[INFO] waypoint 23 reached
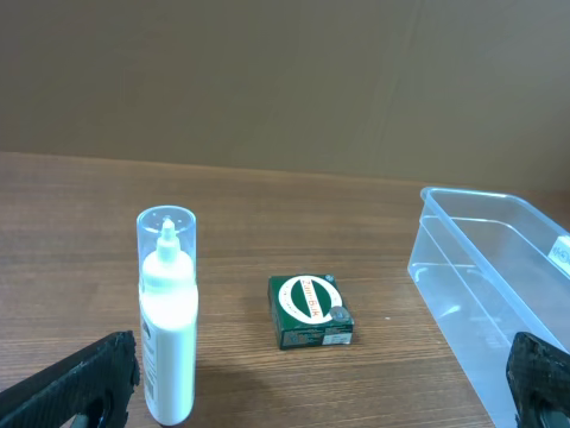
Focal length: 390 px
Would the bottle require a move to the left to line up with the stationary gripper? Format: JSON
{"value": false}
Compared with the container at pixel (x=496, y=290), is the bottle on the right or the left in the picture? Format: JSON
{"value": "left"}
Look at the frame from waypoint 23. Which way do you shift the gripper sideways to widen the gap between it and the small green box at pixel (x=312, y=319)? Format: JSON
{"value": "right"}
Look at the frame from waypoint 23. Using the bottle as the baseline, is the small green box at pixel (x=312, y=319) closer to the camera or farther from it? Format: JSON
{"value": "farther"}
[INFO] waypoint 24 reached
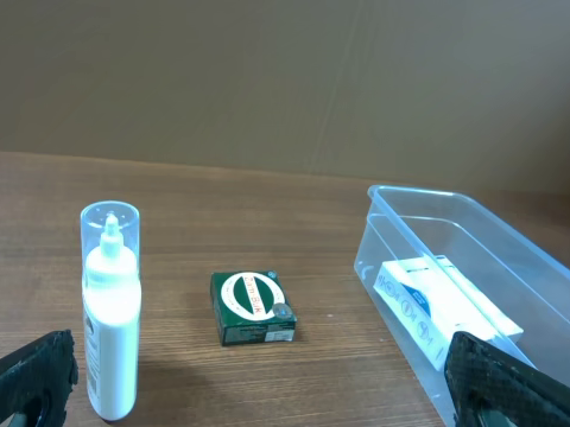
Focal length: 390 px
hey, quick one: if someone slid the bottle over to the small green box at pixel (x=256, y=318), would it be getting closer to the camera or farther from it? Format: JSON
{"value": "farther"}
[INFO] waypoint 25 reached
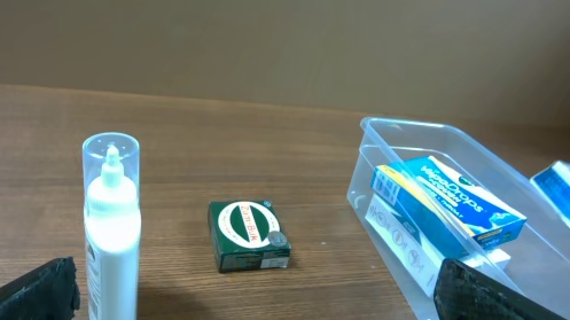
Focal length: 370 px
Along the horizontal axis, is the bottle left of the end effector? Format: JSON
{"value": true}
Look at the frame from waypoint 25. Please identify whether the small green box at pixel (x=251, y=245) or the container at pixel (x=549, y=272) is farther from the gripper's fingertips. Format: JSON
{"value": "container"}
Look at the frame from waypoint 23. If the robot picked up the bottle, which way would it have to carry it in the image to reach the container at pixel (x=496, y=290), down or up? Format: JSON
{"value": "down"}
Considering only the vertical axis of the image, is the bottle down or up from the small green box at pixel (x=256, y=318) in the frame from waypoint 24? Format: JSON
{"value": "up"}
